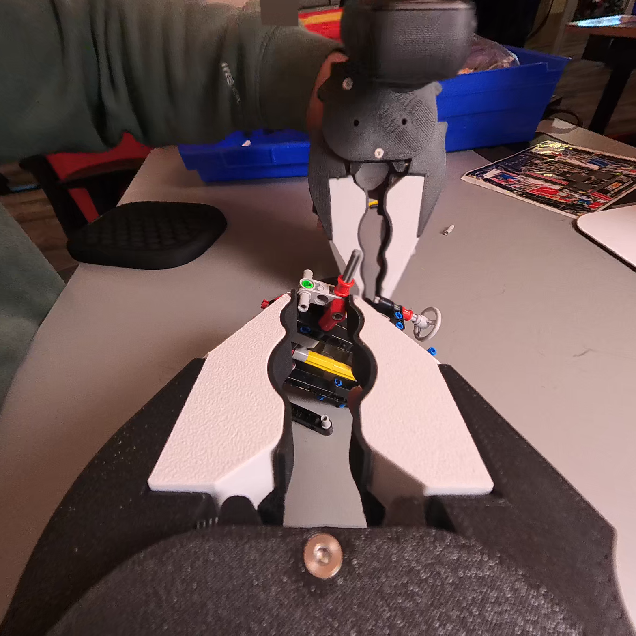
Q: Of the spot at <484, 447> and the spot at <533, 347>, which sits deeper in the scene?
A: The spot at <533, 347>.
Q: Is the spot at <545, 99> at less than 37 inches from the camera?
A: Yes.
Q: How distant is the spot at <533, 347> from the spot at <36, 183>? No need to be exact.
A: 148 inches.
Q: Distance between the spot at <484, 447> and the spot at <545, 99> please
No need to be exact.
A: 24 inches.
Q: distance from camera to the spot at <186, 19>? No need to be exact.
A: 11 inches.
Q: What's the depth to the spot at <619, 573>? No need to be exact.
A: 6 inches.
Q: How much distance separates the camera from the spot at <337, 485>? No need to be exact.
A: 7 inches.
